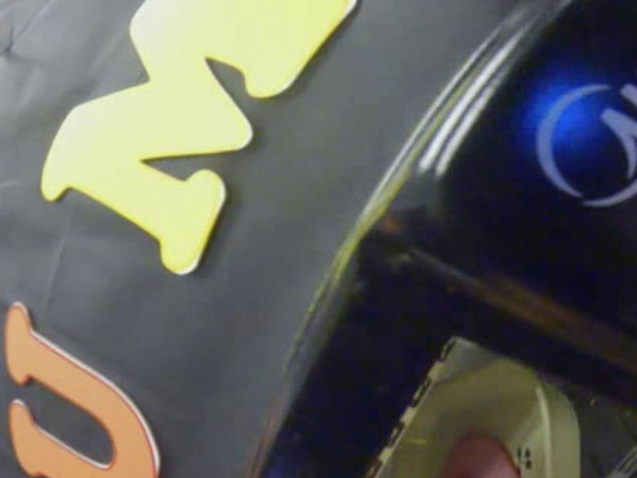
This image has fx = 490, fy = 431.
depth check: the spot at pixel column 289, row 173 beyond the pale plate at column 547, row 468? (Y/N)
Y
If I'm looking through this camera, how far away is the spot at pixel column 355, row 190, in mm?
467
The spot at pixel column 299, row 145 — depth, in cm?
47.3
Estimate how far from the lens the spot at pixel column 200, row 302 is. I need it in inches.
20.4
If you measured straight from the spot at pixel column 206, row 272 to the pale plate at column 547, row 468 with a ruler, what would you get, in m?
0.442
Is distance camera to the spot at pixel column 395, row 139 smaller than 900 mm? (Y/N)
Y
